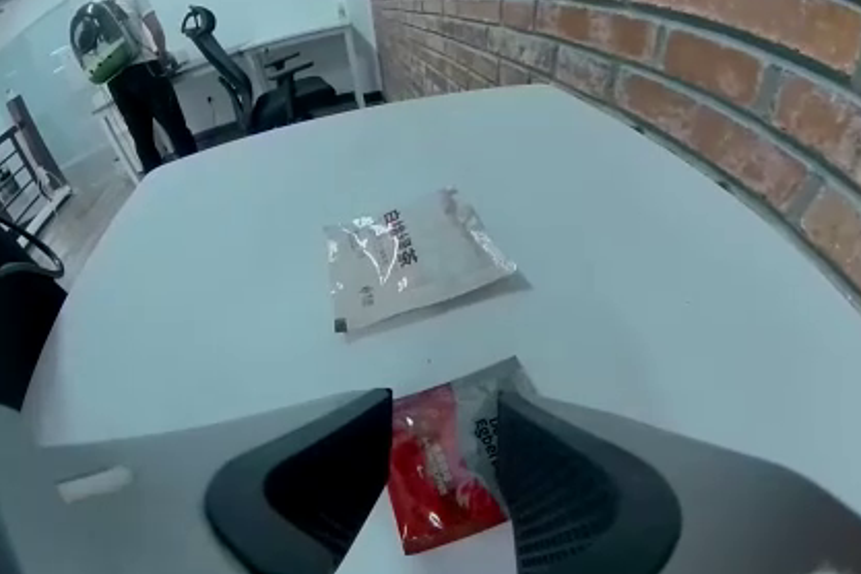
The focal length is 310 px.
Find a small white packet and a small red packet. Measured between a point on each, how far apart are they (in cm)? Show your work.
Small white packet: pixel (424, 252), depth ≈ 17.4 cm
Small red packet: pixel (442, 440), depth ≈ 11.1 cm
Difference in the image plane ≈ 7.5 cm
Depth difference = 17.4 - 11.1 = 6.3 cm
Straight-line distance = √(difference in the image plane² + depth difference²) = √(7.5² + 6.3²) = 9.8 cm
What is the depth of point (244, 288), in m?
0.170
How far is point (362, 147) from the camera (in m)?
0.291
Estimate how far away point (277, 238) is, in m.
0.201
